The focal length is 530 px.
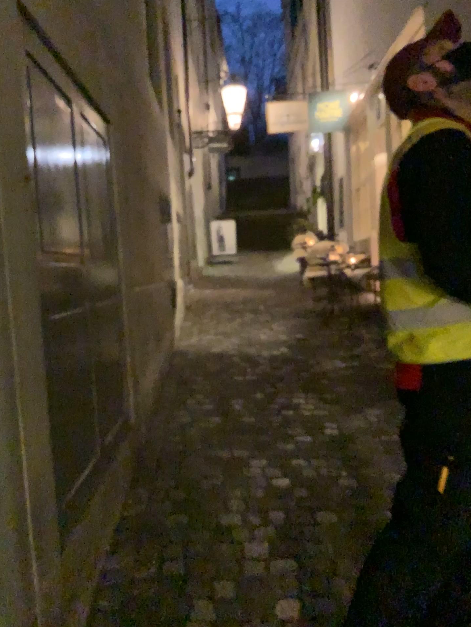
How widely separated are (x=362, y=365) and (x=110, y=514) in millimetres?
2887

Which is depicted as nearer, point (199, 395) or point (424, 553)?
point (424, 553)

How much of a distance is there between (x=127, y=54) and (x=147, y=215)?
3.43 ft

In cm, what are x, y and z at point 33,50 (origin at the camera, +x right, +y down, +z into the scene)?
(-61, -80, 159)

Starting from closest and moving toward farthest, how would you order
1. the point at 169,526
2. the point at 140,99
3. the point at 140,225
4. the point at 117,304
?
1. the point at 169,526
2. the point at 117,304
3. the point at 140,225
4. the point at 140,99

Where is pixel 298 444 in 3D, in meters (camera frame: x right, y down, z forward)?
(0.35, 0.74, 2.99)

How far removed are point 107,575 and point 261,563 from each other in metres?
0.55

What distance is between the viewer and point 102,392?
2.26 m

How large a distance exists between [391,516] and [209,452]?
1690mm

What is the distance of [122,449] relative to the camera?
8.65 feet

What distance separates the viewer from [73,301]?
1.90 metres

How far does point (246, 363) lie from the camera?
456cm

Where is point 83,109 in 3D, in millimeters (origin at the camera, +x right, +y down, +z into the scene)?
(-641, -860, 2225)

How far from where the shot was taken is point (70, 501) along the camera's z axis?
1892 millimetres

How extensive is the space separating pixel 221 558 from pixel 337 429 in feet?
4.49

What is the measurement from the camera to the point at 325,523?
7.23 ft

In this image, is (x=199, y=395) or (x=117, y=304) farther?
(x=199, y=395)

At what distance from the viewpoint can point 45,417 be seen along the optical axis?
1.45 meters

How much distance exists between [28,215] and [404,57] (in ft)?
3.47

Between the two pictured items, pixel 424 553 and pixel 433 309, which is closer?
pixel 433 309

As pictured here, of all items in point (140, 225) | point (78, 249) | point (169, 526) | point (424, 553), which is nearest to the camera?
point (424, 553)

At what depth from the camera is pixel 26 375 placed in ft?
4.39

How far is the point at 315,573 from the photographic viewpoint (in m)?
1.91
